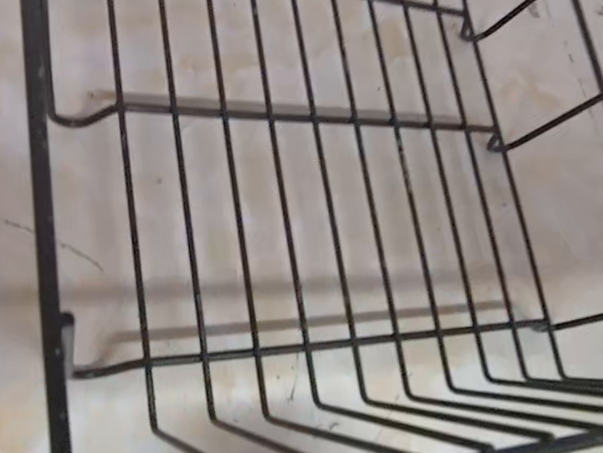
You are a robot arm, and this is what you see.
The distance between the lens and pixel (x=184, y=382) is 27.1 cm.
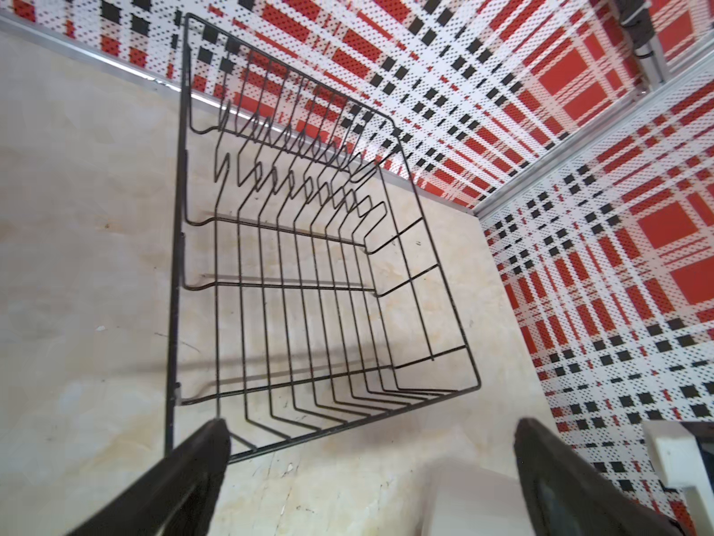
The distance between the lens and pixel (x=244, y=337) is 35.2 cm.
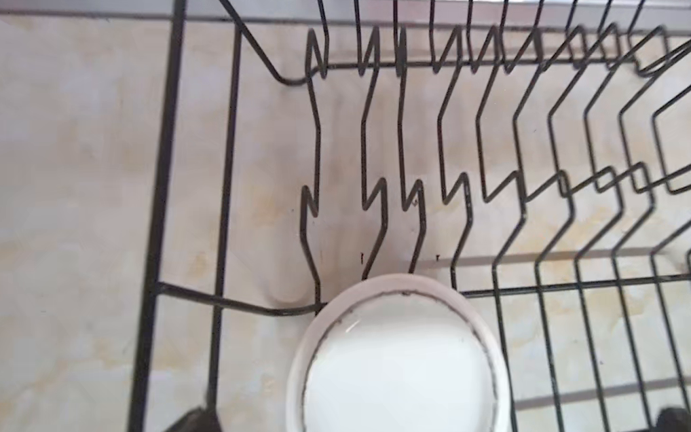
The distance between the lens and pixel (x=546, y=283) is 27.8 cm.
